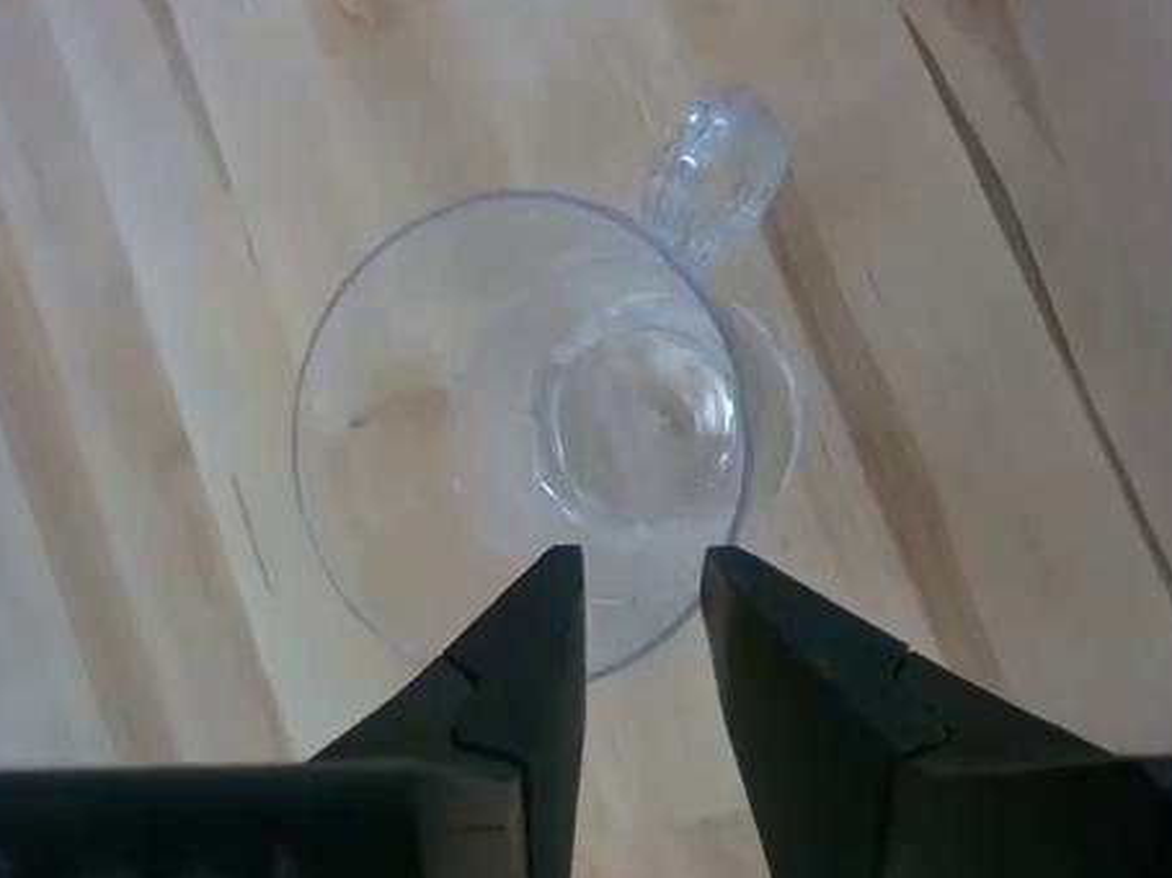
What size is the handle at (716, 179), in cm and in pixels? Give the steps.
Physical size ≈ 3.8 cm
Opposite edges: (672, 251), (762, 104)
Apparent size = √((762 − 672)² + (251 − 104)²) = 172 px
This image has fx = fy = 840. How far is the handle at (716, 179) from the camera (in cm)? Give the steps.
Distance from the camera = focal length × physical size / apparent size = 840 × 3.8 / 172 = 18.6 cm
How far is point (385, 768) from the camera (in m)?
0.035
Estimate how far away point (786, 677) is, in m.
0.082
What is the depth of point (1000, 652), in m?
0.173
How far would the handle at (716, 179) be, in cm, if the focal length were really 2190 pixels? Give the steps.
Distance from the camera = focal length × physical size / apparent size = 2190 × 3.8 / 172 = 48.4 cm
